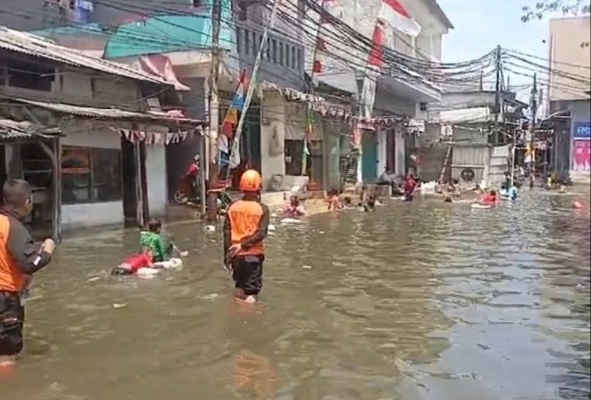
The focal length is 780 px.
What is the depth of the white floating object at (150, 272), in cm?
1114.1
